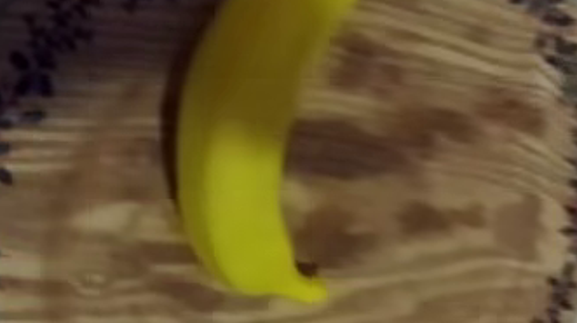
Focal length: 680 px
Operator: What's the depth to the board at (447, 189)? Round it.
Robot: Roughly 28 cm
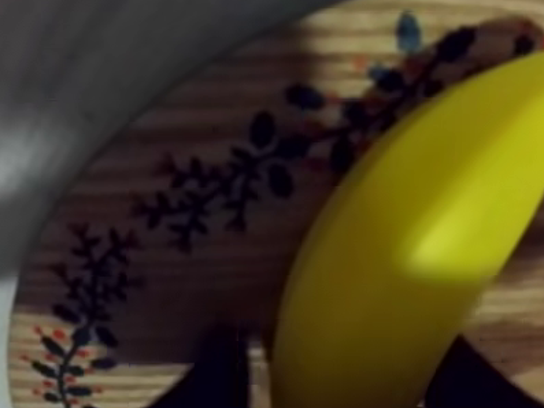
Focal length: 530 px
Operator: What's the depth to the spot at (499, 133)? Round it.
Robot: Roughly 7 cm
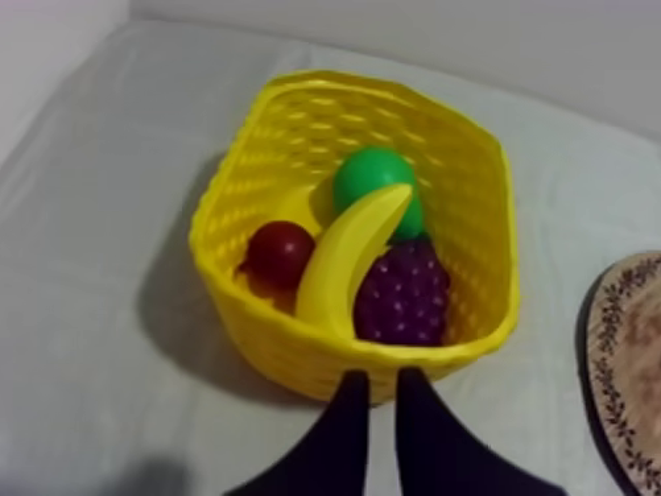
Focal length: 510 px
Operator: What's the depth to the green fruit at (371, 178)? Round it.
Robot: Roughly 38 cm
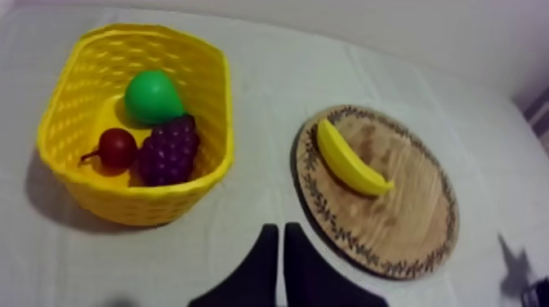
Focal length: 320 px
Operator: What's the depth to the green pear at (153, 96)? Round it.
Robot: Roughly 36 cm
